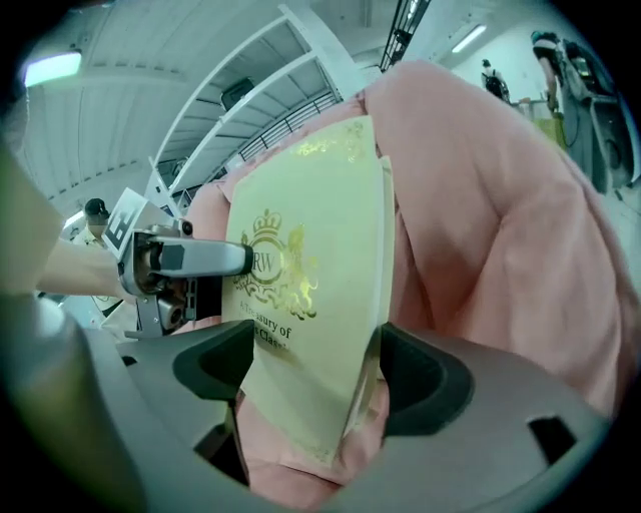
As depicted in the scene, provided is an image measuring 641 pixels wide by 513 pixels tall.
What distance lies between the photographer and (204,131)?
121.8 centimetres

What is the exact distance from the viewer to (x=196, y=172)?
4.159 ft

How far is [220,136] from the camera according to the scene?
95.1cm

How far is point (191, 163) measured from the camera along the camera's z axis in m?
1.019

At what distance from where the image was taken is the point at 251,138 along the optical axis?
53.61 inches

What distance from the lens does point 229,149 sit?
1308mm

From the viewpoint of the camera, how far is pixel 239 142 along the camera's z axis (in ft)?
4.254

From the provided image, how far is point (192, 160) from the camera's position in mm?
985
